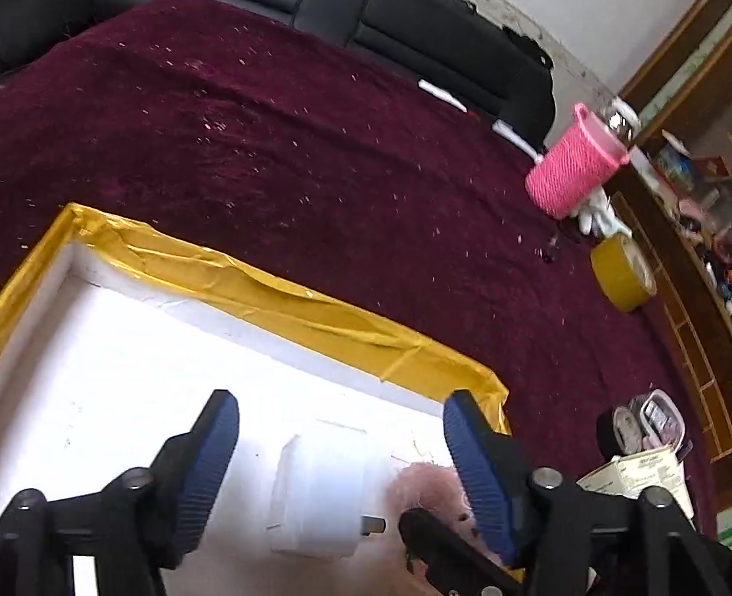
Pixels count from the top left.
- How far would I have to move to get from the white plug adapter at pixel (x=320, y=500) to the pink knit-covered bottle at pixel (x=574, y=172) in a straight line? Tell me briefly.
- Straight line: 0.487 metres.
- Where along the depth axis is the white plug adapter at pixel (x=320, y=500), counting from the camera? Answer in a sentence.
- I'd say 0.126 metres.
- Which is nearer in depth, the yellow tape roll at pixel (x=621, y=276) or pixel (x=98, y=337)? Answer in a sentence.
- That's pixel (x=98, y=337).
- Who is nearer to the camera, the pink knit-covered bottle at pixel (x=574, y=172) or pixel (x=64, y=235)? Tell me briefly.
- Looks like pixel (x=64, y=235).
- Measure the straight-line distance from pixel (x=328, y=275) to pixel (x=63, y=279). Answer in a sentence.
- That's roughly 0.148 metres.
